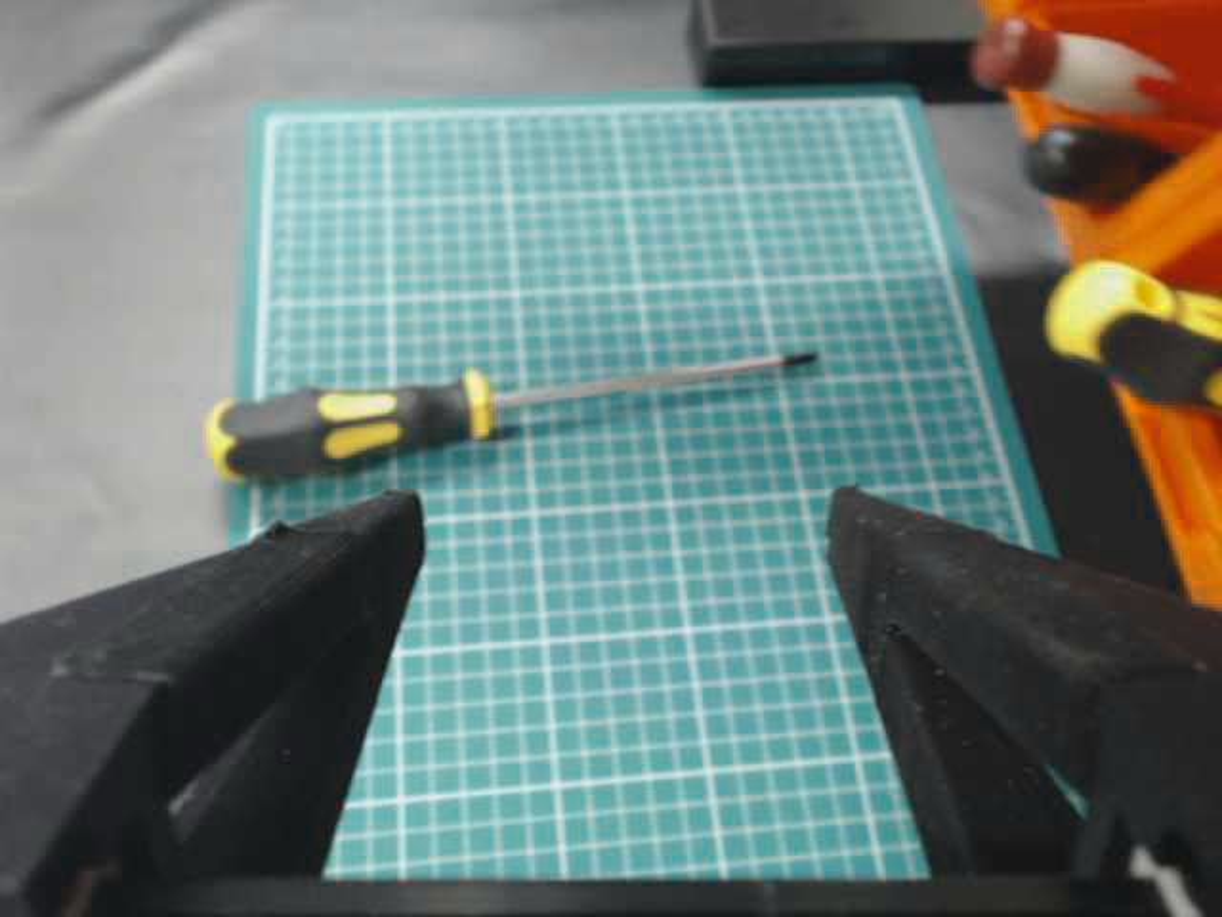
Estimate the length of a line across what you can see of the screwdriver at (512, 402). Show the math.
Real size ≈ 21.9 cm
Edge pixels: (211, 447), (815, 358)
Size in pixels = √((815 - 211)² + (447 - 358)²) = 611 px
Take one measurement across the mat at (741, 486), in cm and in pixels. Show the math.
Real size ≈ 26.5 cm
Edge pixels: (291, 486), (1035, 486)
Size in pixels = 1035 - 291 = 744 px
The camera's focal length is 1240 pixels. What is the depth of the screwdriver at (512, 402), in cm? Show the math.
Distance = focal length · real size / size in pixels = 1240 · 21.9 / 611 = 44.4 cm
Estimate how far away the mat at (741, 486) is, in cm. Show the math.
Distance = focal length · real size / size in pixels = 1240 · 26.5 / 744 = 44.2 cm
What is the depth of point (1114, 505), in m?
0.447
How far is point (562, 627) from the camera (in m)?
0.414
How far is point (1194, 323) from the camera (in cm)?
26.7
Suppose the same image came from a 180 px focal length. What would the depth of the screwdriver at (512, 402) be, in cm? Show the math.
Distance = focal length · real size / size in pixels = 180 · 21.9 / 611 = 6.5 cm
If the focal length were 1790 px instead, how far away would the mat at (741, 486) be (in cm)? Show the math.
Distance = focal length · real size / size in pixels = 1790 · 26.5 / 744 = 63.8 cm
